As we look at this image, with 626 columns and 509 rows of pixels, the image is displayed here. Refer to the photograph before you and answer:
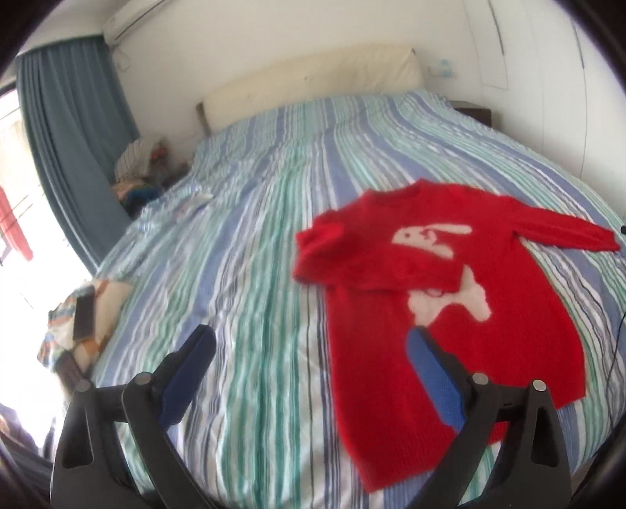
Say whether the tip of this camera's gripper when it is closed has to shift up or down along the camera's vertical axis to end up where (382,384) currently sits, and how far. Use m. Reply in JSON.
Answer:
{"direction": "down", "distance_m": 0.100}

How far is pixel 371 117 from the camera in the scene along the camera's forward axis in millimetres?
1133

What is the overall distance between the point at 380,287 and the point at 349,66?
5.236ft

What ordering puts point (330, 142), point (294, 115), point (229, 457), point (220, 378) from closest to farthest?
point (229, 457), point (220, 378), point (330, 142), point (294, 115)

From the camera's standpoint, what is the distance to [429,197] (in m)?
0.44

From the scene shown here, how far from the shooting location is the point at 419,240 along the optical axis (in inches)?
14.70

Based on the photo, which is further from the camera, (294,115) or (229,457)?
(294,115)

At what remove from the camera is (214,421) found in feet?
0.77

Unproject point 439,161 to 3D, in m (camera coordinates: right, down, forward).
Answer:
(0.355, -0.268, 0.555)

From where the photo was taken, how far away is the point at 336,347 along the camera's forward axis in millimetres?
277

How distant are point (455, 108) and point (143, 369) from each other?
6.408 feet

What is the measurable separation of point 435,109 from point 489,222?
1100 mm

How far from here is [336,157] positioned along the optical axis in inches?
31.85

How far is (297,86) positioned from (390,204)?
1371mm

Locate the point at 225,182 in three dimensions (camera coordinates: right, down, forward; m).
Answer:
(-0.357, -0.328, 0.941)

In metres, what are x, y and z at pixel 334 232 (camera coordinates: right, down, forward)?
(0.041, -0.046, 0.403)

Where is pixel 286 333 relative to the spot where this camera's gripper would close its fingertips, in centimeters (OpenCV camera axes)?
(-3.1, 6.5, 18.5)

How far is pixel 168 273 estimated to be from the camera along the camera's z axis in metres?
0.52

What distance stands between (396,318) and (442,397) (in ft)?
0.75

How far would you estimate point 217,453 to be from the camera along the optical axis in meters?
0.20

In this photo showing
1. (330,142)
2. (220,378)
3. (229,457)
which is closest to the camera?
(229,457)

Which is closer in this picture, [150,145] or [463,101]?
[463,101]

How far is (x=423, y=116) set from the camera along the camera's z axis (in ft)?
3.23

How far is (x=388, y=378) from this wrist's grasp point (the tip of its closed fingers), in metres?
0.16

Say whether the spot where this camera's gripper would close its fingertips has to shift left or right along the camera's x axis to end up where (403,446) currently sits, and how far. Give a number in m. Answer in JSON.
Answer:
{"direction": "right", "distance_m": 0.091}

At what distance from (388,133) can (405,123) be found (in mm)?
183

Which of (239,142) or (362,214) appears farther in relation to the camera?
(239,142)
